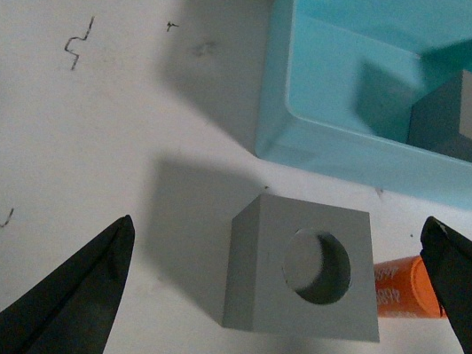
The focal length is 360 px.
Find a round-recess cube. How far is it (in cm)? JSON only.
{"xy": [302, 276], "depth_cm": 24.4}
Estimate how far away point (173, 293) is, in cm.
28.6
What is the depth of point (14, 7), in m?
0.357
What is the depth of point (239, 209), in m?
0.332
